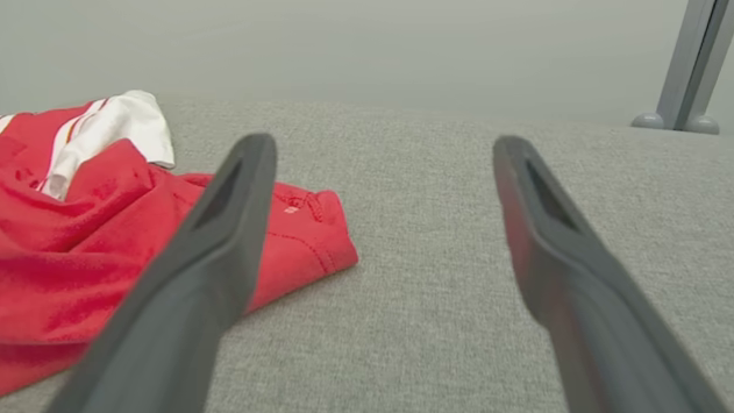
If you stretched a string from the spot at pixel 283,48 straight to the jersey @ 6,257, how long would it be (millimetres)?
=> Roughly 554 millimetres.
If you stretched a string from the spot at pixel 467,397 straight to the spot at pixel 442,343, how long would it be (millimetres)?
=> Roughly 25 millimetres.
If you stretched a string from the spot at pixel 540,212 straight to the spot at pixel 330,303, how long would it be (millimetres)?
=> Roughly 188 millimetres.
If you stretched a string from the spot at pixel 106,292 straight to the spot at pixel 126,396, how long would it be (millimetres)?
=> Roughly 189 millimetres.
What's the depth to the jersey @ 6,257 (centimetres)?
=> Approximately 22.4 centimetres.
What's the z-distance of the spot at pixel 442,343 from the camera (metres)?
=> Maybe 0.247 metres.
